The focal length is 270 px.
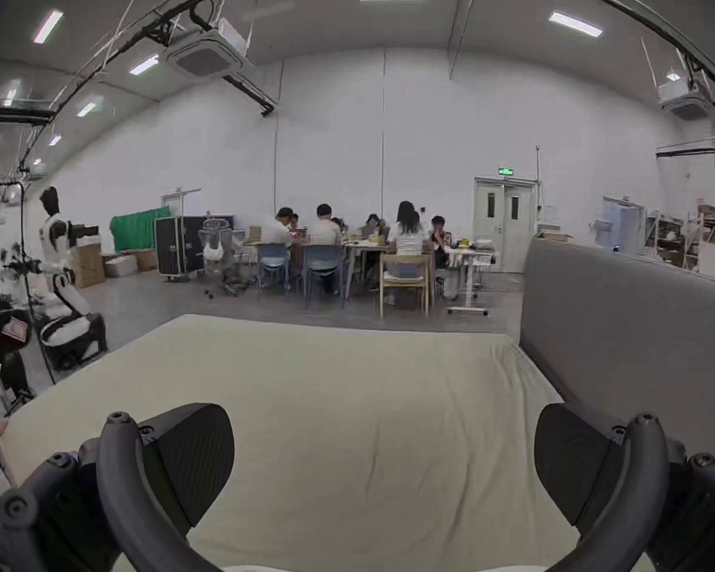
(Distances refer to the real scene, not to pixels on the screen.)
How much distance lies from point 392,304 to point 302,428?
9.618ft

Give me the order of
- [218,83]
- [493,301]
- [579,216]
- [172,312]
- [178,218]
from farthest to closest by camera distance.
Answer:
[218,83], [579,216], [178,218], [493,301], [172,312]

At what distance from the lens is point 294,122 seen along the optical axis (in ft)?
18.799

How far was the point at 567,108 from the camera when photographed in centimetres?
442.3

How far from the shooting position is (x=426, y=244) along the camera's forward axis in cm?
301.1

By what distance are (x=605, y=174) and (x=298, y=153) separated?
7.936 meters

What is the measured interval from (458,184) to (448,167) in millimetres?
448

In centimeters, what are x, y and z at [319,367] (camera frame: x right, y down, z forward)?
(-15.2, 32.2, 103.9)

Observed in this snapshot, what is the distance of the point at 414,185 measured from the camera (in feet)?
18.541

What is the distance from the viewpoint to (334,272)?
354.3 centimetres

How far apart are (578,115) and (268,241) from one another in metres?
7.754

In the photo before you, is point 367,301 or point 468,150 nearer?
point 367,301

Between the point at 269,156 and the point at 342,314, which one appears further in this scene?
the point at 269,156

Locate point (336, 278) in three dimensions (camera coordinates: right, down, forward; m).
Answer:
(-0.301, -0.109, 3.789)

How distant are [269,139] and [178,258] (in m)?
3.560

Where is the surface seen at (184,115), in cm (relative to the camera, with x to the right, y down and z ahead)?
(-535.9, -503.8, 608.3)

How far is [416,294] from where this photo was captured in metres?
3.706

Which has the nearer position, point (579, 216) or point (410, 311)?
point (410, 311)

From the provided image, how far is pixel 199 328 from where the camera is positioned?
1400 millimetres

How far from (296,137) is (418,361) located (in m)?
6.361

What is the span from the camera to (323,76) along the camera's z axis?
5342 millimetres

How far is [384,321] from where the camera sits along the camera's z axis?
2.970 meters

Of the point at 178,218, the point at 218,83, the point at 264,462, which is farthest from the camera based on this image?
the point at 218,83
